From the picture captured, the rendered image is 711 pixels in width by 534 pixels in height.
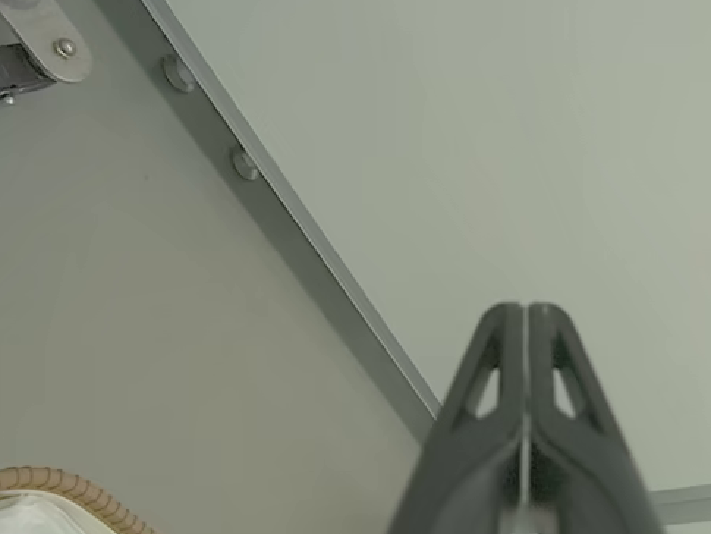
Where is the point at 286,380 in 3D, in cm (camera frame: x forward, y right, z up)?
(77.1, -6.8, -11.9)

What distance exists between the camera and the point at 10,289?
569mm

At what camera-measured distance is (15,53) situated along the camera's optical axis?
55.8cm

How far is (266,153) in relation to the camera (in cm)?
71.6

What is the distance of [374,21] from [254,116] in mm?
158

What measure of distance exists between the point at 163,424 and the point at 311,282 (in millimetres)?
265

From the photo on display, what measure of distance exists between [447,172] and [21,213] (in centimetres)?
34.2

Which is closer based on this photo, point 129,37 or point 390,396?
point 129,37

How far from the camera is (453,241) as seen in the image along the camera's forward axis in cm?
70.6

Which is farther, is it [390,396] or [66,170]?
[390,396]

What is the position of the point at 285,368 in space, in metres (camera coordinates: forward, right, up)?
(0.776, -0.070, -0.107)

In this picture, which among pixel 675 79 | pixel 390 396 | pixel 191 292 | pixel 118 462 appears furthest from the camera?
pixel 390 396

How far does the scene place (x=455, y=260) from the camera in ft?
2.360

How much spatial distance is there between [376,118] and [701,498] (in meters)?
0.620

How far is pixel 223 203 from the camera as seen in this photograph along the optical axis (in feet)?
2.516

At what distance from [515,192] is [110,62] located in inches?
15.13

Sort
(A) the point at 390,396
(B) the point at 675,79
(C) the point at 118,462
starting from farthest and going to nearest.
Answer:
(A) the point at 390,396, (C) the point at 118,462, (B) the point at 675,79

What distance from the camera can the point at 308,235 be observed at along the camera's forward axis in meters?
0.761

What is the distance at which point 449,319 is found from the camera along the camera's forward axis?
770 millimetres

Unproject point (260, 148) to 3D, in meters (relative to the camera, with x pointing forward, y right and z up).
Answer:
(0.714, -0.086, 0.113)

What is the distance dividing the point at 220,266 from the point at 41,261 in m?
0.181

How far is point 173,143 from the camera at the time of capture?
0.737m
